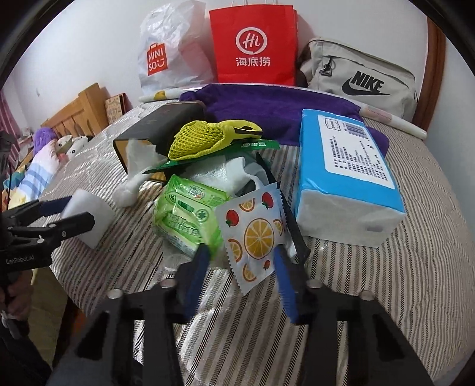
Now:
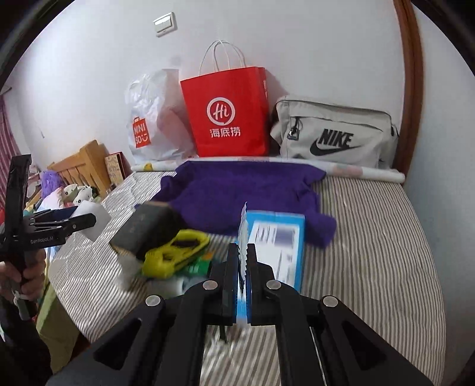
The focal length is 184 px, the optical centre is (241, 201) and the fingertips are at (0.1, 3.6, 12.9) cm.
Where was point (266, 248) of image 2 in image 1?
[342, 134]
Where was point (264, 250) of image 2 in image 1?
[342, 135]
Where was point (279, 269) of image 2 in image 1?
[365, 152]
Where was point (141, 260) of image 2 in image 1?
[162, 153]
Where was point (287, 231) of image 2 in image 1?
[356, 127]
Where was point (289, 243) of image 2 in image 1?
[363, 135]
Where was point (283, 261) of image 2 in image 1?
[366, 147]
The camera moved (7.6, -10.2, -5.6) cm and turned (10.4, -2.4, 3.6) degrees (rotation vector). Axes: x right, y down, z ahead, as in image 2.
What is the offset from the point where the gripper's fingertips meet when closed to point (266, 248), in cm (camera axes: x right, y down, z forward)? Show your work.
In image 1: (342, 134)
Lens distortion: too large to triangulate
Estimated depth: about 21.9 cm
Right of the camera = (x - centre x) * depth / focal length = (266 - 241) * 21.9 / 184 = 3.0 cm
Down from the camera = (y - centre y) * depth / focal length = (248 - 201) * 21.9 / 184 = 5.6 cm
From the fingertips = (right, down, depth) - fingertips = (3.0, 5.6, 21.9) - (0.1, 3.6, 12.9) = (2.9, 2.0, 9.0) cm
Would the fingertips close on that exact spot? no
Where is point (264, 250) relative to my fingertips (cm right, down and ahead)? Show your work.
In image 1: (342, 135)
Lens distortion: too large to triangulate
Estimated depth: about 21.6 cm
Right of the camera: about 2.8 cm
Down from the camera: about 5.9 cm
From the fingertips = (right, down, depth) - fingertips = (2.8, 5.9, 21.6) - (0.1, 3.6, 12.9) = (2.7, 2.3, 8.7) cm
Would the fingertips close on that exact spot? no
